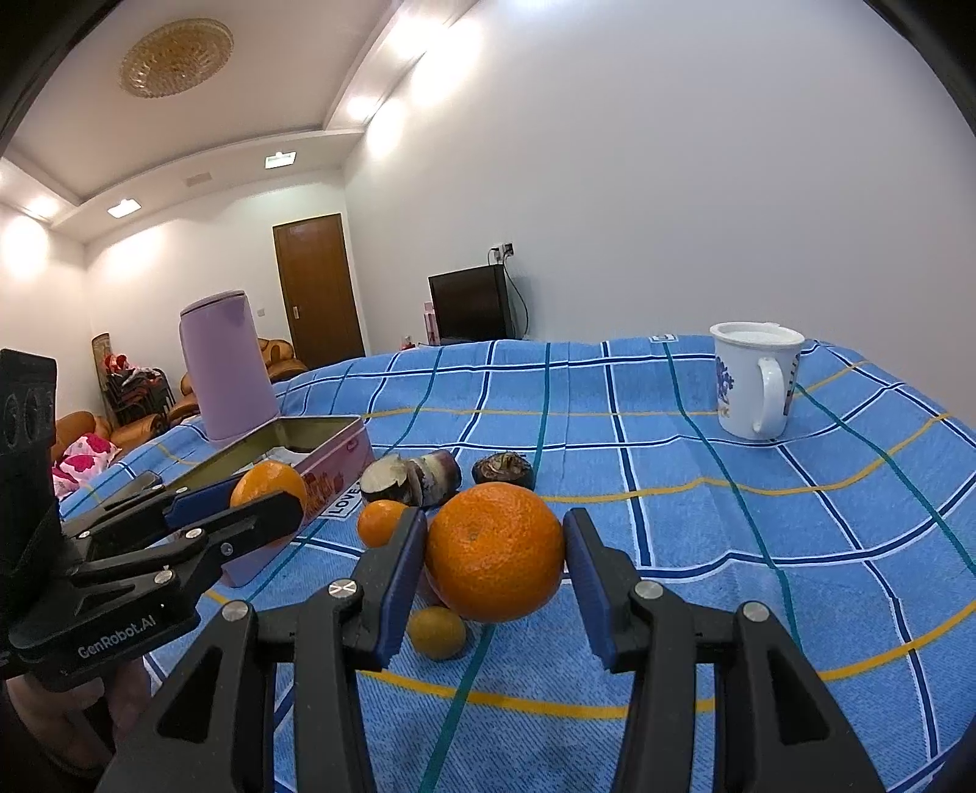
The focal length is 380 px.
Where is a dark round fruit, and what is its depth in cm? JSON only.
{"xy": [504, 470], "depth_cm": 27.3}
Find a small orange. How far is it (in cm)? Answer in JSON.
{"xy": [382, 522], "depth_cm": 22.2}
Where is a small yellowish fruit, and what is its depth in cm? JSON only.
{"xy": [437, 632], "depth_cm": 14.9}
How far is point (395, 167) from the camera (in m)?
2.587
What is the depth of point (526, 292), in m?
1.883
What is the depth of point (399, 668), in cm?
14.6
